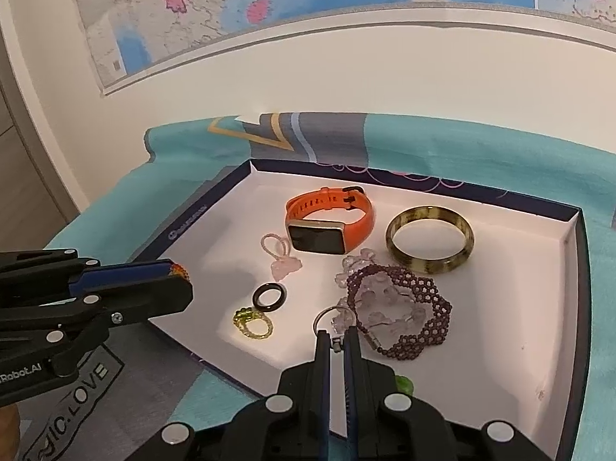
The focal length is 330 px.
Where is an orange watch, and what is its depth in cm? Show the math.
Pixel: (309, 234)
Edges: (285, 223), (374, 219)
Apparent span = sqrt((374 - 285)**2 + (223 - 219)**2) = 89 px
True span ~ 6.3 cm
Depth = focal length * true span / apparent span = 330 * 6.3 / 89 = 23.4 cm
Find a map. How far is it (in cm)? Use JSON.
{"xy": [144, 12], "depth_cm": 34.1}
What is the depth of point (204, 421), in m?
0.161
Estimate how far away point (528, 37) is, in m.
0.189
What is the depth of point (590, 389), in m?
0.127
